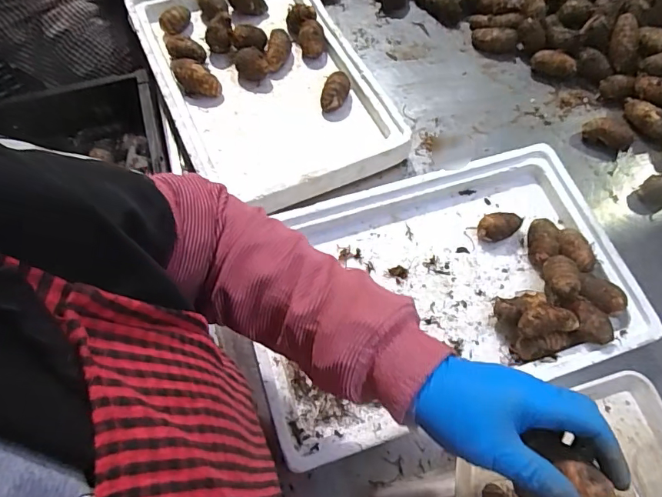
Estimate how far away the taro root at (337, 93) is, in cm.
70.4
